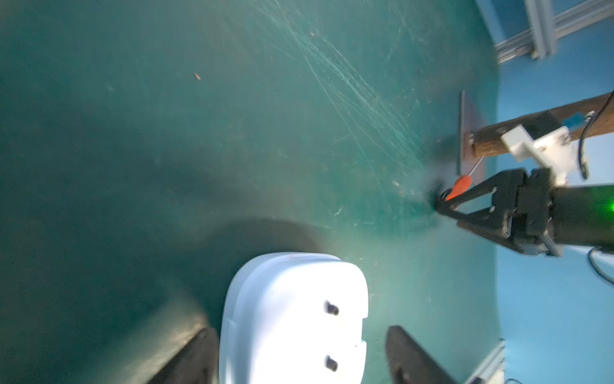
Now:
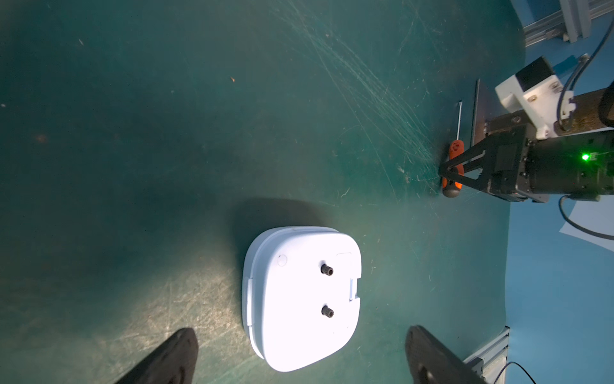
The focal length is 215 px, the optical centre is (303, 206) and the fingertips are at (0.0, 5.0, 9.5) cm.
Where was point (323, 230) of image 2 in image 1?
[324, 258]
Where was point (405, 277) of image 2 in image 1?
[405, 301]
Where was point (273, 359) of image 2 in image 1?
out of view
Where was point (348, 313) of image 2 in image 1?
[353, 362]
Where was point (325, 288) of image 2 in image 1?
[329, 333]
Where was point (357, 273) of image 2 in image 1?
[364, 311]
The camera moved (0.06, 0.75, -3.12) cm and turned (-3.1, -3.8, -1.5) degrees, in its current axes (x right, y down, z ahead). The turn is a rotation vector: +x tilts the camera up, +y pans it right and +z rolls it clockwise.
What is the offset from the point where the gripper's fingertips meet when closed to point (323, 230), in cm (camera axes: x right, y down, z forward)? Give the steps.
In image 1: (324, 258)
Lens distortion: small, but non-square pixels can throw off triangulation
Depth ≈ 16.4 cm
Right of the camera ≈ 1.6 cm
Down from the camera ≈ 1.7 cm
Offset = (right, down, depth) − fingertips = (1.6, 1.7, 16.4) − (0.0, 5.0, 9.5) = (1.6, -3.3, 6.9) cm
Is that point where the fingertips would close? no
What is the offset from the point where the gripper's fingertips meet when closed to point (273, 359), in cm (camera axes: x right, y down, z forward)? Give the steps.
In image 1: out of view, so can't triangulate
Depth ≈ 13.7 cm
Right of the camera ≈ -1.9 cm
Down from the camera ≈ 9.1 cm
Offset = (right, down, depth) − fingertips = (-1.9, 9.1, 13.7) − (0.0, 5.0, 9.5) = (-1.9, 4.1, 4.2) cm
Is that point where the fingertips would close? no
